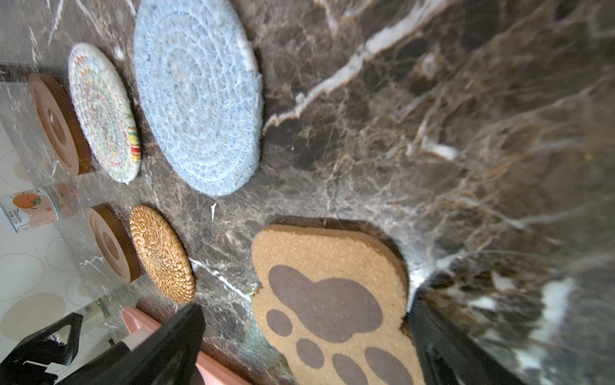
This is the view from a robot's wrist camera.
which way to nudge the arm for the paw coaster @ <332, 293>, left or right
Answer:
Going by the photo, right.
